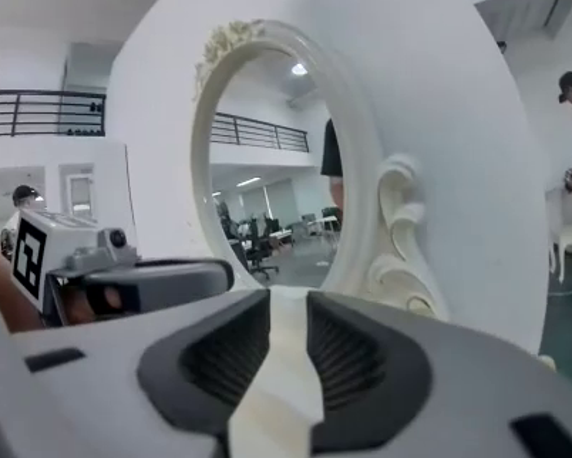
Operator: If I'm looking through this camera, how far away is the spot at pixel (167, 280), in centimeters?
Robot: Looks like 13.3 cm.
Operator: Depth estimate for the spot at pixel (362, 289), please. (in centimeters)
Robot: 31.4 cm, roughly.
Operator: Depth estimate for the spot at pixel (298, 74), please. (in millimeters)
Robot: The spot at pixel (298, 74) sits about 311 mm away.
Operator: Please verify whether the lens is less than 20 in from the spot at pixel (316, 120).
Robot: Yep
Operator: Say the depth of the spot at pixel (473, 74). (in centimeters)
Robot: The spot at pixel (473, 74) sits about 17.6 cm away.
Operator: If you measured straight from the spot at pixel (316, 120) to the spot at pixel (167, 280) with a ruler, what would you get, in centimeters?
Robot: It's about 31.5 cm.
